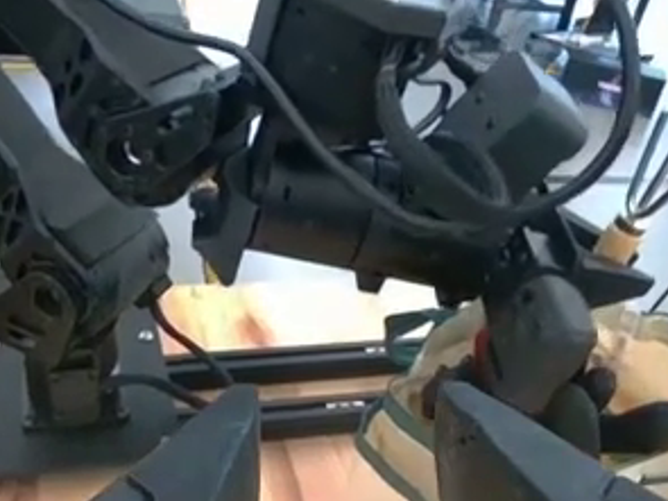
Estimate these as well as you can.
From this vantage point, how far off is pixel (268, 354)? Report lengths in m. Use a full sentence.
The distance from the camera to pixel (268, 354) is 0.543 meters.

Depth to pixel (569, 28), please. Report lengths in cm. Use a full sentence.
The z-distance from the camera to pixel (569, 28) is 500.1 centimeters.

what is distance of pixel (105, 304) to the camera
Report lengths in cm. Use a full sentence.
Along the camera's viewing axis, pixel (105, 304) is 38.3 centimeters out.

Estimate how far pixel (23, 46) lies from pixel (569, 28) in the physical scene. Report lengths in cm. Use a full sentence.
The 3D distance between pixel (569, 28) and pixel (23, 46) comes to 513.8 centimeters.

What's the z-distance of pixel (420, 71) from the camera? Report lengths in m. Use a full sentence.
Seen from the camera, pixel (420, 71) lies at a depth of 0.286 meters.

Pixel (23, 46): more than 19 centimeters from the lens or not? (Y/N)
Y

